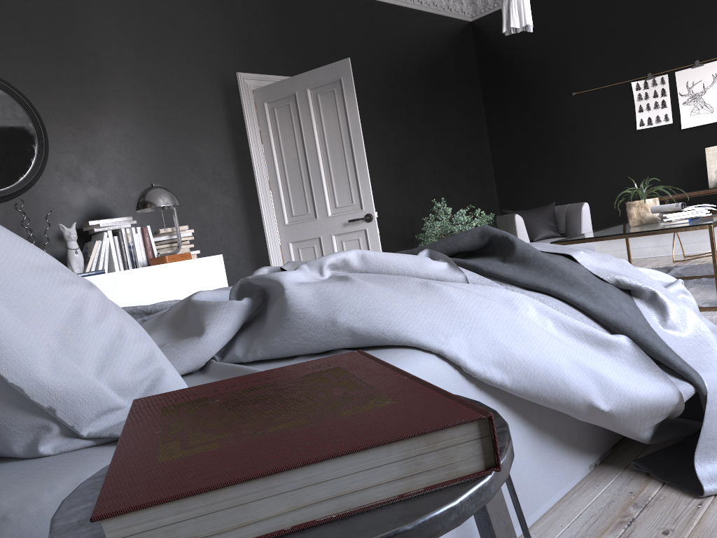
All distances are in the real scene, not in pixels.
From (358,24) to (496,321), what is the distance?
6.23 meters

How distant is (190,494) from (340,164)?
17.5 feet

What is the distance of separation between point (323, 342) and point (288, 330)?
88mm

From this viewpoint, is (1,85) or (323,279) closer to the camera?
(323,279)

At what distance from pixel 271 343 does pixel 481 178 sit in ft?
24.7

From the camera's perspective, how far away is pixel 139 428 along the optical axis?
573 mm

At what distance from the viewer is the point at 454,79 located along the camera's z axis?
8298mm

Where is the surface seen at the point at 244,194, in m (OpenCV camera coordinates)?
(-1.06, -0.81, 5.76)

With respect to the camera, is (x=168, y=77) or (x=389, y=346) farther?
(x=168, y=77)

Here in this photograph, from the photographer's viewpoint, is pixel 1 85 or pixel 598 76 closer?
pixel 1 85

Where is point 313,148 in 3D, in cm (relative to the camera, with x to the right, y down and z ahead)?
(-41, -121, 567)

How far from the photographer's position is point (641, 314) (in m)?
1.92

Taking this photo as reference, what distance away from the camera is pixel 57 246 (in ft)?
14.9

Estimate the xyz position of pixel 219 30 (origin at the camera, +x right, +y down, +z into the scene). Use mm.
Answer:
(-1273, -2297, 5685)

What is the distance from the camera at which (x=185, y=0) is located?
5450 mm

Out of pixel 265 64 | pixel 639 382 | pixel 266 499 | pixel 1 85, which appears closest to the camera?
pixel 266 499

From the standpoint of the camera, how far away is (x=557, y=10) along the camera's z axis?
7819 millimetres

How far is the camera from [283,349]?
1487 millimetres

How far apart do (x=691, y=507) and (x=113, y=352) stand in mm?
1503

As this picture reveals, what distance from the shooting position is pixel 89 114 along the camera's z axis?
4781mm

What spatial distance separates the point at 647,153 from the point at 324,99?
4.15 m

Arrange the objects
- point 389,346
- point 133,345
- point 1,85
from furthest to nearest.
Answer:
point 1,85, point 389,346, point 133,345

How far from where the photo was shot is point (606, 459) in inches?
80.0
